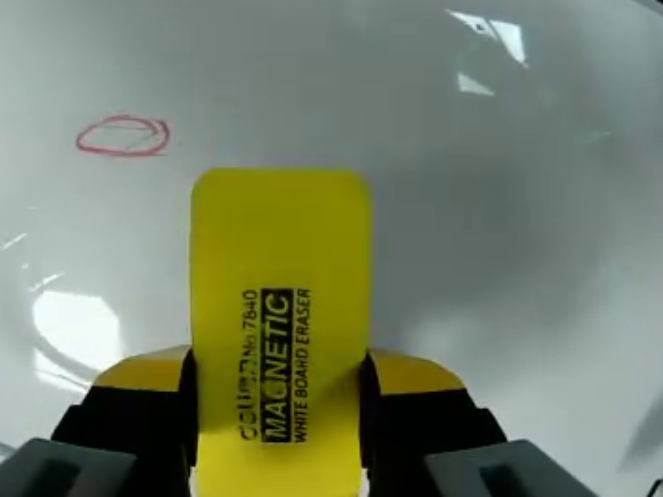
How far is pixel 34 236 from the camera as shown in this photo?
0.469 feet

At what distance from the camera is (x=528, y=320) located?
178 millimetres

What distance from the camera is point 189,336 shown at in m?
0.155

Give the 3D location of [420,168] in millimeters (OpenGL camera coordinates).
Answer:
(40, 34, -169)

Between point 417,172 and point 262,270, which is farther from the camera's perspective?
point 417,172

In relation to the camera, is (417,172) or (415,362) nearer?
(415,362)

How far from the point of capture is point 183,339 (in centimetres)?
15.4

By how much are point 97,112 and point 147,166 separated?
0.124ft

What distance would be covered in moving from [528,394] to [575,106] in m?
0.155

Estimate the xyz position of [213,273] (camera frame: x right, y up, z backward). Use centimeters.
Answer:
(-2.8, -0.7, -9.3)

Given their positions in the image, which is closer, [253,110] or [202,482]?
[202,482]

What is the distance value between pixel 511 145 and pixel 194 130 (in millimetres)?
148

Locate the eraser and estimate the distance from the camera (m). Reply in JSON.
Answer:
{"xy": [279, 324], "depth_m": 0.094}

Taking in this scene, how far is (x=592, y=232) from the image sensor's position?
0.184m

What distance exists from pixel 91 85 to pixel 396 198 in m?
0.148

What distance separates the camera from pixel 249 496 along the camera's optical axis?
9.2cm

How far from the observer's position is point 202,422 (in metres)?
0.091

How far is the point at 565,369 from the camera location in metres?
0.182
